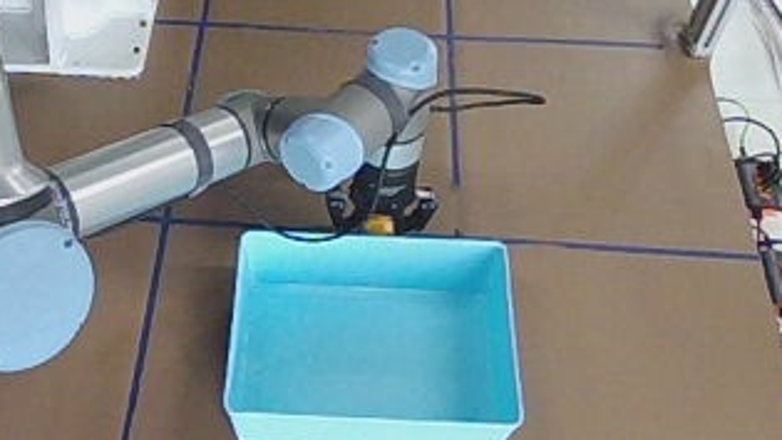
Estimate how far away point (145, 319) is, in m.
1.164
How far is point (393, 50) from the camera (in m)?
0.945
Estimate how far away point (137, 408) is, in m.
1.093
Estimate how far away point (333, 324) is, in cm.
115.1
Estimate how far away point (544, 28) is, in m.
1.479
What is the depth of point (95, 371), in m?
1.122
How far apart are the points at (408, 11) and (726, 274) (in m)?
0.643
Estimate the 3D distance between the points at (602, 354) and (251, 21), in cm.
75.9
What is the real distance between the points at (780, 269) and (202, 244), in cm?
81.1
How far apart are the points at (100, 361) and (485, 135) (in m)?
0.644
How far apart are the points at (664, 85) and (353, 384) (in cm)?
71.3
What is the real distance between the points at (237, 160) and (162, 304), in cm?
27.9
